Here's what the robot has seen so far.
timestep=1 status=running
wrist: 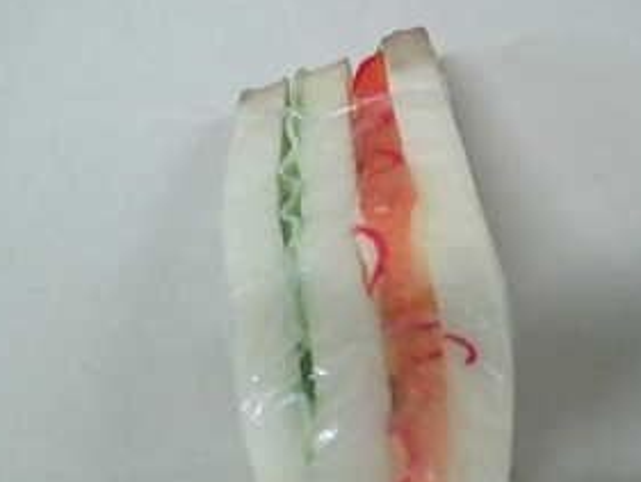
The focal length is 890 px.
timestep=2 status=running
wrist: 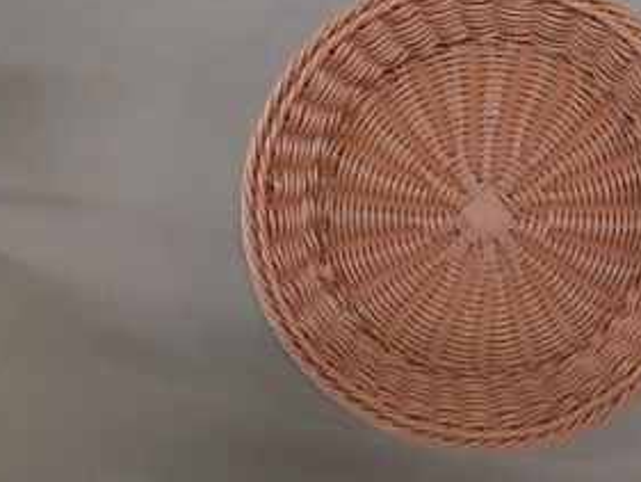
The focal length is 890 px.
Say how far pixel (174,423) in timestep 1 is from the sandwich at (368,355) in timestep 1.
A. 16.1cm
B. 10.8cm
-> B.
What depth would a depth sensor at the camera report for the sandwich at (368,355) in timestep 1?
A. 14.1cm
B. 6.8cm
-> A.
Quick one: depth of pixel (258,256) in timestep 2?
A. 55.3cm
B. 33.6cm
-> A.
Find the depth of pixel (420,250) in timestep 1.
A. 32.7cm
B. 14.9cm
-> B.
